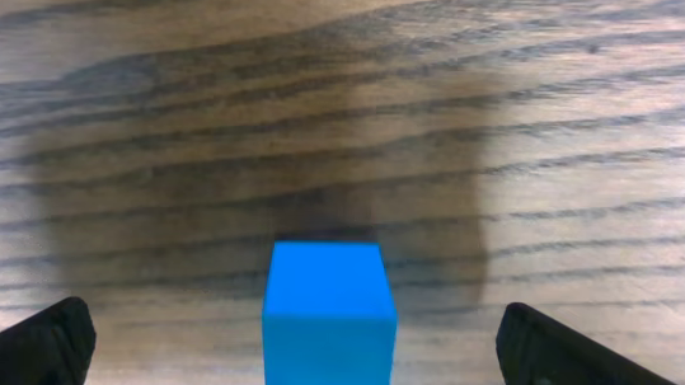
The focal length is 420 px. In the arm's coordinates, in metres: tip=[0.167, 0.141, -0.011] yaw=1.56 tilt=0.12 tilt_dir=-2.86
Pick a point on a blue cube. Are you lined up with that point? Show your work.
Blue cube: pixel (328, 322)
Spot straight below the gripper: (294, 323)
Offset right in the image ≈ 0.007 m
Offset up in the image ≈ 0.013 m
Image right, in the arm's axes = (cos(yaw), sin(yaw)) = (cos(1.56), sin(1.56)) = (0.011, 1.000)
Image up, in the arm's axes = (-sin(yaw), cos(yaw)) = (-1.000, 0.011)
Move = offset right * image right + offset up * image up = 0.007 * (0.011, 1.000) + 0.013 * (-1.000, 0.011) = (-0.013, 0.007) m
Goal = tip + move = (0.167, 0.141) + (-0.013, 0.007) = (0.154, 0.148) m
Distance to move = sqrt((-0.013)^2 + 0.007^2) = 0.015 m
Lined up (within 0.02 m)? 0.015 < 0.02, so yes
